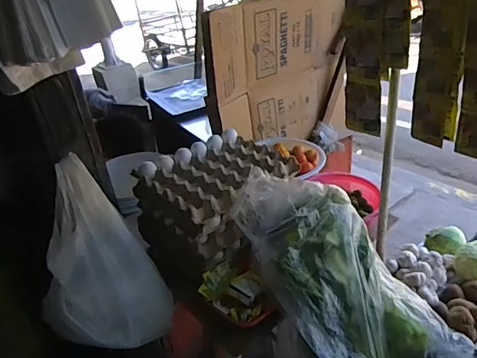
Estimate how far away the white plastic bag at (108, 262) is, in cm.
82.1
